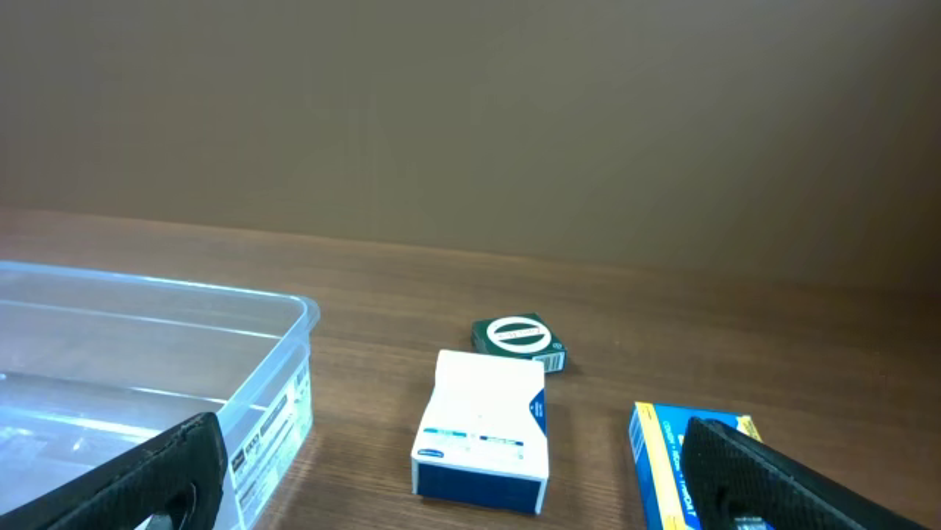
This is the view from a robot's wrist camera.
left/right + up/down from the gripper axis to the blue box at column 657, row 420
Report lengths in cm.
Shift 13.1 centimeters to the right and 16.4 centimeters down.
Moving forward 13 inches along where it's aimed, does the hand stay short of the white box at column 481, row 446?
no
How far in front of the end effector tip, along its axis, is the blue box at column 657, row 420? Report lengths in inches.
7.2 inches forward.
